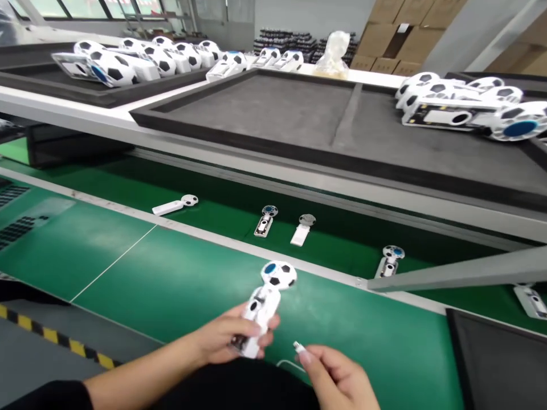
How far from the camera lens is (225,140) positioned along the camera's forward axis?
0.752 ft

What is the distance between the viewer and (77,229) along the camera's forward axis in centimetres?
66.7

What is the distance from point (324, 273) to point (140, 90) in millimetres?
755

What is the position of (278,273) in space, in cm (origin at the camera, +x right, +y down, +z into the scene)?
(0.8, 16.2, 31.8)

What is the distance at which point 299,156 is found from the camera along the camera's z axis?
0.713ft

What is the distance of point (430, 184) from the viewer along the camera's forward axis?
0.197 metres

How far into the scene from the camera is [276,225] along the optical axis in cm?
75.2

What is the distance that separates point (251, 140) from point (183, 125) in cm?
9.7

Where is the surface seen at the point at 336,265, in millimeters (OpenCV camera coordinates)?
(223, 285, 641)

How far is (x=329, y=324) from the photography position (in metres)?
0.514

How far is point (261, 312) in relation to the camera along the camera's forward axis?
274mm

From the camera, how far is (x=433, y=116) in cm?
29.0

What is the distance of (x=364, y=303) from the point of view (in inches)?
21.61

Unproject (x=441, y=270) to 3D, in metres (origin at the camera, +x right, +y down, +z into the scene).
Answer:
(0.331, 0.170, 0.359)

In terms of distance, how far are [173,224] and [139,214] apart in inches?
6.10
